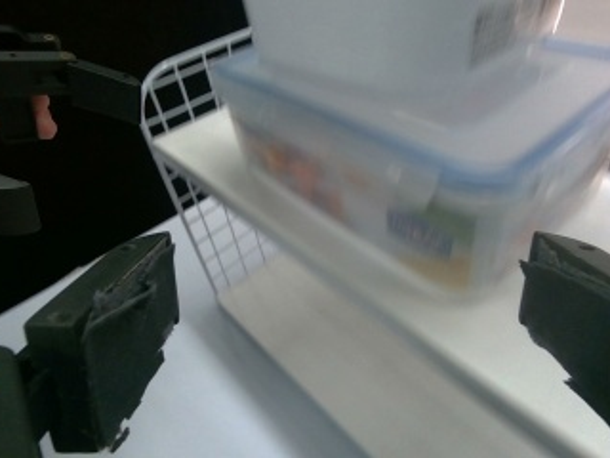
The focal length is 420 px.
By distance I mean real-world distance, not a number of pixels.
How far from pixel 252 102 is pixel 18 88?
0.12m

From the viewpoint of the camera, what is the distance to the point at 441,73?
0.14 m

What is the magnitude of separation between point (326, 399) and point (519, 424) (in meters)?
0.22

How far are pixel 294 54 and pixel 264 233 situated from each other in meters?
0.10

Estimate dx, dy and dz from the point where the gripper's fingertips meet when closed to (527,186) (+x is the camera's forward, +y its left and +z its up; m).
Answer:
(0.017, -0.059, 0.020)

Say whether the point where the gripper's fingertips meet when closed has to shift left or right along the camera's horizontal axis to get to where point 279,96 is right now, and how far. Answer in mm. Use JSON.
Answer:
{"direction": "left", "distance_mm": 23}

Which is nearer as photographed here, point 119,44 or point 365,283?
point 365,283

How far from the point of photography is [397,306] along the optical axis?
0.576 feet

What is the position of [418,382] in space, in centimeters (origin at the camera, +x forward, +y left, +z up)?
(33.9, -9.4, -12.7)

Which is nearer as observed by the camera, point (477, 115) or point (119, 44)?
point (477, 115)

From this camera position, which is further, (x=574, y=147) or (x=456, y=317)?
(x=456, y=317)

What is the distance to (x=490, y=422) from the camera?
12.06 inches

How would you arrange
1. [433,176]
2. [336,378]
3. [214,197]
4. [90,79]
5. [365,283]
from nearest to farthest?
[433,176]
[365,283]
[90,79]
[214,197]
[336,378]

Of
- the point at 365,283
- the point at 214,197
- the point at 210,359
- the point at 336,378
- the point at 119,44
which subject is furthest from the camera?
the point at 119,44

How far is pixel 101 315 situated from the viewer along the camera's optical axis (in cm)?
6.9

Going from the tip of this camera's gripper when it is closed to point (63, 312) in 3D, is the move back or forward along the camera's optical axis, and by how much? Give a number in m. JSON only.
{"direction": "back", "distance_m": 0.046}

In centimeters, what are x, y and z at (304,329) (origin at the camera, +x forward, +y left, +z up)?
(39.9, 0.1, -9.6)

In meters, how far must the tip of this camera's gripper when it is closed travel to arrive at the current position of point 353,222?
0.09

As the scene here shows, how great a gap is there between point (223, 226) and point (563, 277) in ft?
1.65

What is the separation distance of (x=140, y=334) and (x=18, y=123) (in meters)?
0.21

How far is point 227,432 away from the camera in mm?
352

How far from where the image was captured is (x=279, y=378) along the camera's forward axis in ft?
1.25

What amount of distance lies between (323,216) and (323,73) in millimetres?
73

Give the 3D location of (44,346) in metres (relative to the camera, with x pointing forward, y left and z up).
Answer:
(0.064, 0.040, -0.018)

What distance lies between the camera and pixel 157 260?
0.09 m

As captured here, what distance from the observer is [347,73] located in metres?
0.17

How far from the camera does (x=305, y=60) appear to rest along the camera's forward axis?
0.600 ft
